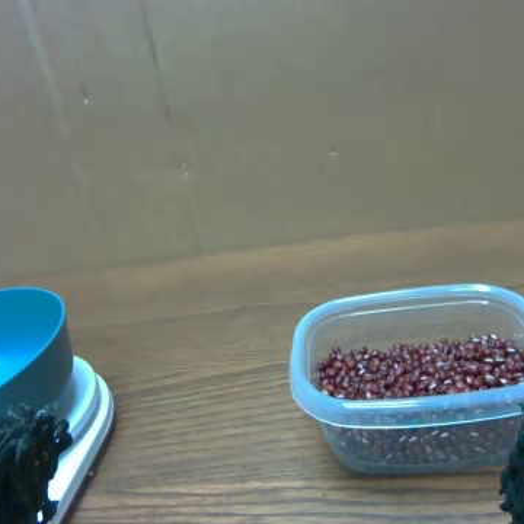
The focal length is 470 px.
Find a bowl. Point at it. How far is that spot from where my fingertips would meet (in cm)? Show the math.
Where the fingertips would meet: at (287, 432), depth ≈ 9.5 cm
Bowl: at (435, 434), depth ≈ 25.9 cm
Ahead = object depth − fingertip depth = 25.9 − 9.5 = 16.4 cm
Right of the fingertips ≈ 8.1 cm
Down from the fingertips ≈ 6.2 cm
Straight-line distance = √(ahead² + right² + down²) = √(16.4² + 8.1² + 6.2²) = 19.3 cm
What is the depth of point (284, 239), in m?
0.64
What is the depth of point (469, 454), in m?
0.27
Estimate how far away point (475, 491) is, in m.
0.27
